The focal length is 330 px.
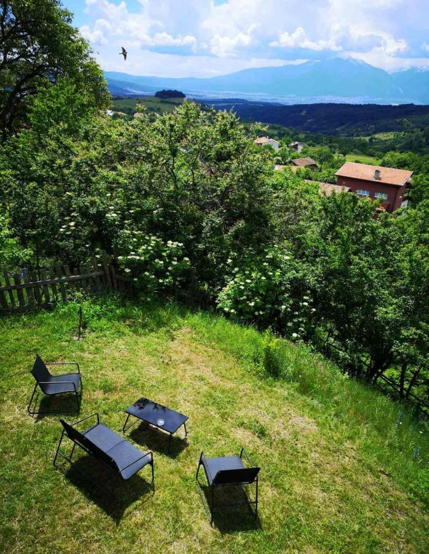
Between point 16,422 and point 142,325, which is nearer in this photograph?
point 16,422

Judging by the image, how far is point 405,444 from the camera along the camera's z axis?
552 cm

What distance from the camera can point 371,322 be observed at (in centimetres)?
858

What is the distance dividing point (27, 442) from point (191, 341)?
360 centimetres

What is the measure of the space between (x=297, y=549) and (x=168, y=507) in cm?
155

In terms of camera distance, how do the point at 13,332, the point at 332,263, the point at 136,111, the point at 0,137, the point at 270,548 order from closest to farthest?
the point at 270,548
the point at 13,332
the point at 332,263
the point at 136,111
the point at 0,137

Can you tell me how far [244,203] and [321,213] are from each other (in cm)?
298

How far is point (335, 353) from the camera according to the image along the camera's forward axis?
8.91 meters

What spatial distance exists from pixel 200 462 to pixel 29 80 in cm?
3288

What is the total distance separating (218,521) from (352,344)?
21.5ft

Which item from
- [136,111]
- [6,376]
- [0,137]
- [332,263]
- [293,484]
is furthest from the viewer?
[0,137]

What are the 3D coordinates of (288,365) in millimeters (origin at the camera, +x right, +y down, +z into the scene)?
(1535, 1820, 6703)

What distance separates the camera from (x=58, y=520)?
11.8 feet

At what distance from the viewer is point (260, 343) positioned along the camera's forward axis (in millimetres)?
7238

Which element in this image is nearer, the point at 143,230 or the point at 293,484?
the point at 293,484

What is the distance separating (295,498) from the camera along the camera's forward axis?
4.27m

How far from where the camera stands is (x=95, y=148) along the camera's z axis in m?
11.5

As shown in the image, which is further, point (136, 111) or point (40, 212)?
point (136, 111)

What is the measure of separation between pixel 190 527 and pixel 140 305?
524 centimetres

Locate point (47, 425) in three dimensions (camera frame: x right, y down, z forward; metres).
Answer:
(-2.43, 2.16, 4.72)

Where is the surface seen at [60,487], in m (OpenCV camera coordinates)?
(-1.86, 2.55, 3.94)

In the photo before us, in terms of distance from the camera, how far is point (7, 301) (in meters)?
8.07

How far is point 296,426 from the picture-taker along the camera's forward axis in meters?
5.44
